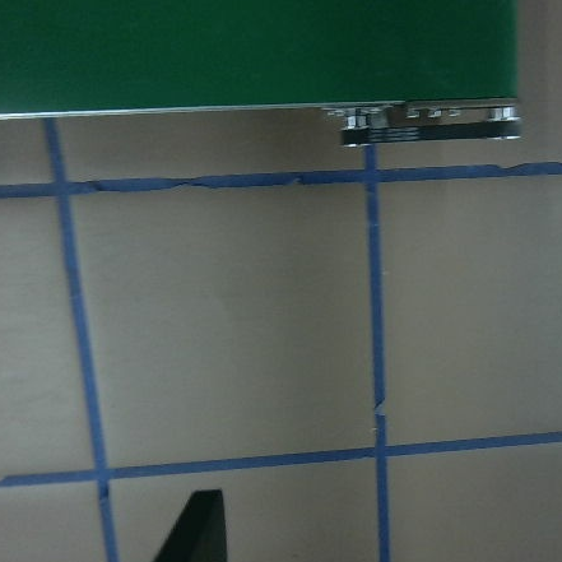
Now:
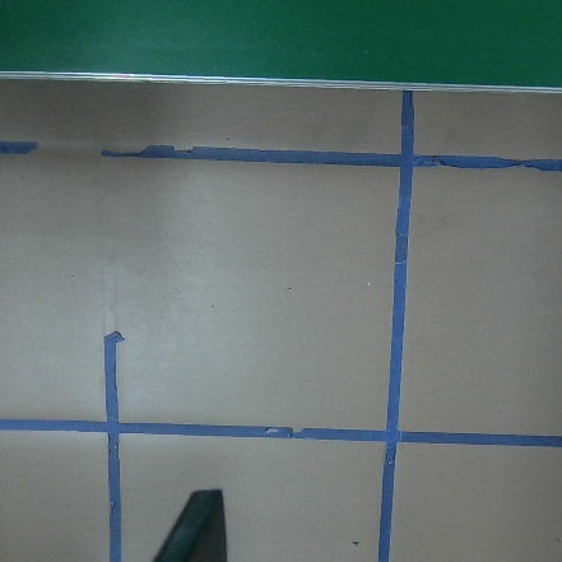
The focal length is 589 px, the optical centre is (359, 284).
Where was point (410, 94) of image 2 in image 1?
[51, 123]
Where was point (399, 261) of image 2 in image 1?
[74, 296]
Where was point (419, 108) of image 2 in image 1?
[63, 136]
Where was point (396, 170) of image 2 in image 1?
[51, 199]
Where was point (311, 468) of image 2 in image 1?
[22, 516]
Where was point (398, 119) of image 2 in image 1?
[43, 145]
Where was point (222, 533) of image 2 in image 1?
on the gripper
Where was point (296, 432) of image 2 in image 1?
out of view
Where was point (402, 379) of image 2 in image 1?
[101, 416]
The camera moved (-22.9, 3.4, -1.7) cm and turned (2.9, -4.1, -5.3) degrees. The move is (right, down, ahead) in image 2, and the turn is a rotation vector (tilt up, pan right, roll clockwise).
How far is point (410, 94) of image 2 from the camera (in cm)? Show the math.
In image 1: (51, 123)
Lens distortion: small
Corrected for the turn = (51, 123) rotated by (-2.9, 4.1, 5.3) degrees = (120, 135)
Shift in x = 120 − 410 = -290 px
Pixels from centre = 120 − 359 = -239 px
Depth = (focal length × move right − pixels from centre × move ahead) ÷ shift = (589 × (-22.9) − (-239) × (-1.7)) ÷ (-290) = (-13488.1 − 406.3) ÷ (-290) = -13894.4 ÷ (-290) = 47.9 cm
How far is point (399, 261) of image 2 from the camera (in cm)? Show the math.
In image 1: (74, 296)
Lens distortion: small
Corrected for the turn = (74, 296) rotated by (-2.9, 4.1, 5.3) degrees = (123, 301)
Shift in x = 123 − 399 = -276 px
Pixels from centre = 123 − 359 = -236 px
Depth = (focal length × move right − pixels from centre × move ahead) ÷ shift = (589 × (-22.9) − (-236) × (-1.7)) ÷ (-276) = (-13488.1 − 401.2) ÷ (-276) = -13889.3 ÷ (-276) = 50.3 cm
